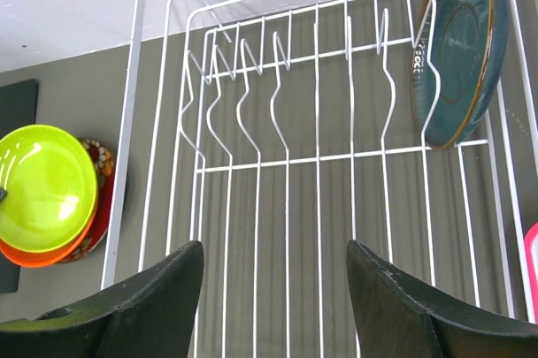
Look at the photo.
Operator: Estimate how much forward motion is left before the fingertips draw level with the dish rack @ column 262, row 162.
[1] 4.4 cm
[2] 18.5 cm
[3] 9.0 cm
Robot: 2
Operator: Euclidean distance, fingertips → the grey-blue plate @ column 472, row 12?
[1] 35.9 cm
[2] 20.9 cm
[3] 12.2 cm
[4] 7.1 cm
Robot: 2
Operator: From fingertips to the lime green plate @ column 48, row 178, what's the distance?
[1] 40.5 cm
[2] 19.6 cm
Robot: 1
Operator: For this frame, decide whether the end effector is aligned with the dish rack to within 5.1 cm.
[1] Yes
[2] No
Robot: 2
